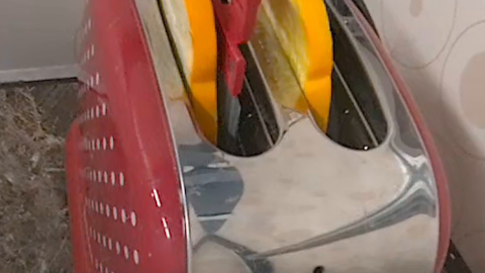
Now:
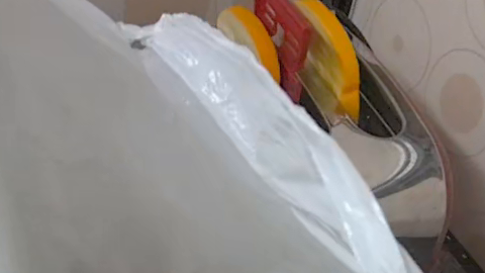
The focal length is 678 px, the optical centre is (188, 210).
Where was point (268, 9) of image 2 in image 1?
out of view
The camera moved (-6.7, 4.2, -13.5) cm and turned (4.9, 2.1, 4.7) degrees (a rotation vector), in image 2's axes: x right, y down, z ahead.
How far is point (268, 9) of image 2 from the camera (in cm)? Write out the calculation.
Same point in image 1: out of view, so can't triangulate
Depth ≈ 49.6 cm
